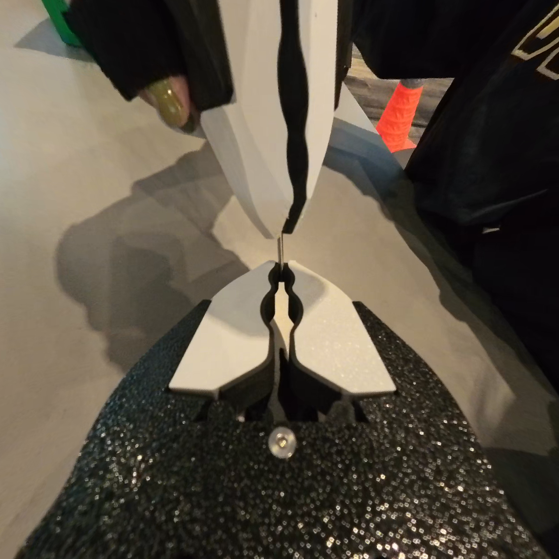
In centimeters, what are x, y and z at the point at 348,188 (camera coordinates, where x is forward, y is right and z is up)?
(27.2, 8.0, 10.6)

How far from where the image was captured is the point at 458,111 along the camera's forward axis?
214 mm

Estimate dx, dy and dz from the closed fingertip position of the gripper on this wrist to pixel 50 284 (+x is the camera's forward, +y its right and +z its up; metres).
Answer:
(0.007, -0.148, -0.012)

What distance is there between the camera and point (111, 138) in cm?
23.5

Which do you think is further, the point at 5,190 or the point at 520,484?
the point at 5,190

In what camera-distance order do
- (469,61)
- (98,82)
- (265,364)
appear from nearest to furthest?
1. (265,364)
2. (469,61)
3. (98,82)

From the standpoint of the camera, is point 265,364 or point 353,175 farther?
point 353,175

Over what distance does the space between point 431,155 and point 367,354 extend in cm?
28.2

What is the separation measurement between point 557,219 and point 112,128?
0.389m

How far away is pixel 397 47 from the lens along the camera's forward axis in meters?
0.234

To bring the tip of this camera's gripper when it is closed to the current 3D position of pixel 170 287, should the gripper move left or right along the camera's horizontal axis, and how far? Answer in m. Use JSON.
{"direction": "left", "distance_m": 0.078}

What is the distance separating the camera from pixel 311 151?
0.324 feet

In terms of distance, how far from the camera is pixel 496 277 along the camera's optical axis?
0.205 meters

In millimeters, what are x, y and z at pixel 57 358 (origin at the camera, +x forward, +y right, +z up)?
(132, -125, -44)

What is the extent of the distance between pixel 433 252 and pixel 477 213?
0.056 m

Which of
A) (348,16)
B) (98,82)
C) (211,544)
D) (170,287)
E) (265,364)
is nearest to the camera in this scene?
(211,544)

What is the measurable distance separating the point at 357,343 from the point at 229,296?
5.3 cm

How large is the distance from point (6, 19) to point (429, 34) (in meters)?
0.526

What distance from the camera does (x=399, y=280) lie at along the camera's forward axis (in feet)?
0.702

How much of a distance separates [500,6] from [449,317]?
255mm

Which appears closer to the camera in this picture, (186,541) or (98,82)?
(186,541)

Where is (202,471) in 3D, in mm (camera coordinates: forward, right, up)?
(45, -15, -37)

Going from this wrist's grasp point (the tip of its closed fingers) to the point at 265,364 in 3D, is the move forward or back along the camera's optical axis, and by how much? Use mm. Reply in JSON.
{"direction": "back", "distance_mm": 73}

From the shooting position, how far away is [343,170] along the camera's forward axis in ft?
0.951

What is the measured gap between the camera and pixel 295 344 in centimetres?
7.7

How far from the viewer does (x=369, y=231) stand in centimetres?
24.1

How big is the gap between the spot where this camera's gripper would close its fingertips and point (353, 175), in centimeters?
20.8
